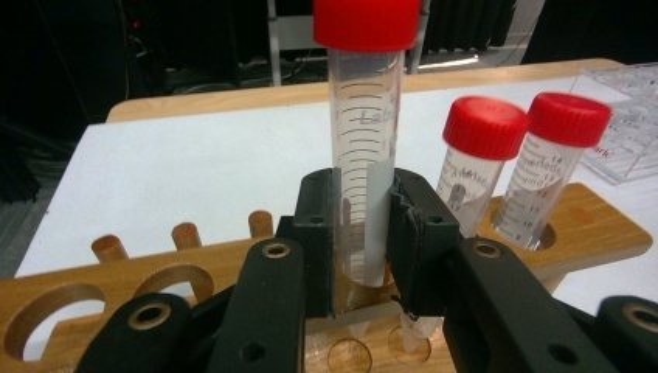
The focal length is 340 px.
1. Edge to edge, how wide is the red cap @ [488, 123]?
2.0 centimetres
2. distance the red cap @ [488, 123] and the wooden tube rack @ [593, 237]
7.3 centimetres
